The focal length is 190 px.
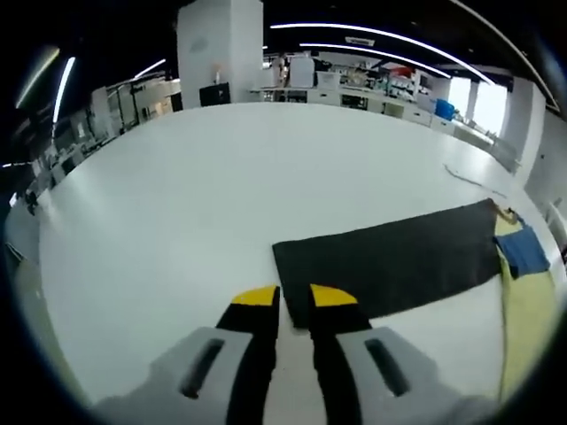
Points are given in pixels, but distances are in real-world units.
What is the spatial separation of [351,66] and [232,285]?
6.76 meters

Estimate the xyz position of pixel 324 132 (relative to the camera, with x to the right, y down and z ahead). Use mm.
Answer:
(88, -201, 465)

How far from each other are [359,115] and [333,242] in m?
0.71

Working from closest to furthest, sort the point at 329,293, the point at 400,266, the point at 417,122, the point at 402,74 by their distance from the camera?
the point at 329,293, the point at 400,266, the point at 417,122, the point at 402,74

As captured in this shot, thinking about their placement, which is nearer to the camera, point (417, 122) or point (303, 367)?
point (303, 367)

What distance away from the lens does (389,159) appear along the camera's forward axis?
347mm

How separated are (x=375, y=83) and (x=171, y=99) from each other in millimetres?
5243

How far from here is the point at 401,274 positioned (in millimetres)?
147

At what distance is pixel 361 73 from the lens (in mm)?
4263

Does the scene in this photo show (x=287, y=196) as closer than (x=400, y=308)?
No

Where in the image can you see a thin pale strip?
(468, 181)

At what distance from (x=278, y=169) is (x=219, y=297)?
8.56 inches

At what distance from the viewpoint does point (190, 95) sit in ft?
6.60

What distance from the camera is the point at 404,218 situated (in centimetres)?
21.1

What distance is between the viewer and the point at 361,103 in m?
3.98

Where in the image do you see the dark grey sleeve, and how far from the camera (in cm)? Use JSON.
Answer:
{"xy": [389, 266], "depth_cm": 15.5}

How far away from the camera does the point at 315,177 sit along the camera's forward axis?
0.28 meters

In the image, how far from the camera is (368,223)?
20.5 cm

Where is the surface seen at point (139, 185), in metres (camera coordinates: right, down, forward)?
(-0.302, -0.045, 0.280)
